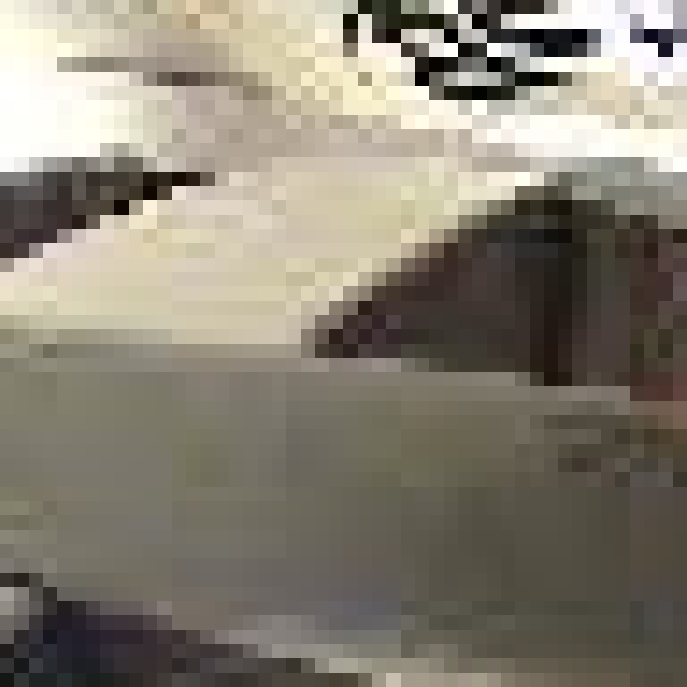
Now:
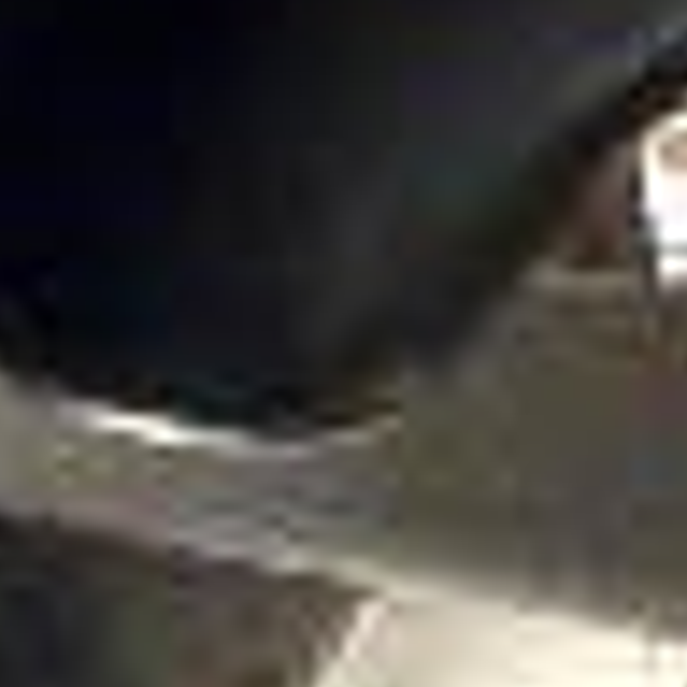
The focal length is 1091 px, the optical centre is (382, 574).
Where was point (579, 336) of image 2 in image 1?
[631, 462]
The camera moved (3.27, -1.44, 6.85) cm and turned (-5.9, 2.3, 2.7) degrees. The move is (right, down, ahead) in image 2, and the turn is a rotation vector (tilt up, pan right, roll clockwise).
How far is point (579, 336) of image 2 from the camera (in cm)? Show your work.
In image 1: (631, 462)
Lens distortion: small
With the camera's turn undone = (631, 462) rotated by (5.9, -2.3, -2.7) degrees = (581, 338)
Disparity in x = 581 - 579 = 2 px, too small to triangulate
Depth by eye ~ 165.3 cm
